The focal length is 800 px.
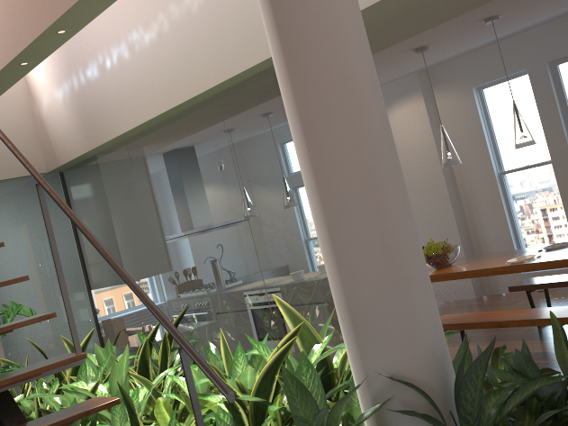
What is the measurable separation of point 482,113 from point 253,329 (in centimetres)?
503

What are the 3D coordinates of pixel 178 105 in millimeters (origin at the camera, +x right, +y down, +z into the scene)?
(-620, -631, 4694)

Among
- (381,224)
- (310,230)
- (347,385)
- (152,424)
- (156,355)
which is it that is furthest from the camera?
(156,355)

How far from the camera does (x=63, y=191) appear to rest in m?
6.48

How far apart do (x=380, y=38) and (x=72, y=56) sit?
2.49m

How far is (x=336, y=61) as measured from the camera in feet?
8.21

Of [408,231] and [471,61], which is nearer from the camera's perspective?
[408,231]

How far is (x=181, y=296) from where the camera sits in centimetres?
536

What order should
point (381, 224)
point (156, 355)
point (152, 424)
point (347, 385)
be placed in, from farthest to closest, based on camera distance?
point (156, 355), point (152, 424), point (347, 385), point (381, 224)

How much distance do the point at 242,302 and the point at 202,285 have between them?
0.42 m

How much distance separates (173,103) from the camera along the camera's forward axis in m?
4.70

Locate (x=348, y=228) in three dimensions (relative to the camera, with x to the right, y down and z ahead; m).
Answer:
(0.20, 0.05, 2.52)

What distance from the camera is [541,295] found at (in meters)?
8.32

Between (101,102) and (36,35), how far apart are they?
1.25m

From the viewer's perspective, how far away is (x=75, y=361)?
299 cm

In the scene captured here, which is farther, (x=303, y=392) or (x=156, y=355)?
(x=156, y=355)

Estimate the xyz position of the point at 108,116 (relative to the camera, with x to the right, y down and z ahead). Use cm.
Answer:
(-117, -65, 536)

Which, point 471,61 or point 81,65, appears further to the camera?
point 471,61

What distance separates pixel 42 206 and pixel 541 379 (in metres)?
1.91

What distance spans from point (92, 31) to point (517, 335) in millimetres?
4252

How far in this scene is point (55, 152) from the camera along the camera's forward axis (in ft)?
20.1

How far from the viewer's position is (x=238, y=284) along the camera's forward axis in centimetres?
479

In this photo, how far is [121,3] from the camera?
4945 mm
